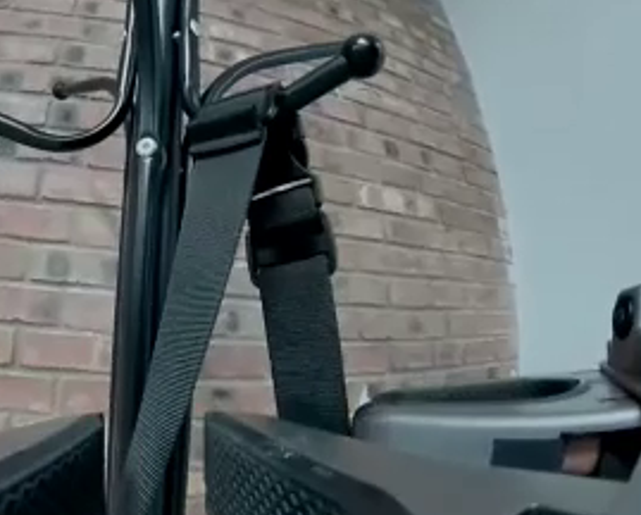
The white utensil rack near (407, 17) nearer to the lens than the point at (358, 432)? Not in the image
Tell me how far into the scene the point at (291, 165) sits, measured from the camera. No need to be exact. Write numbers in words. Eighteen centimetres
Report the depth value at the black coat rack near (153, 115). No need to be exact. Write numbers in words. Eighteen centimetres
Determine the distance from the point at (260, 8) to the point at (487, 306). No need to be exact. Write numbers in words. Eighty-two centimetres
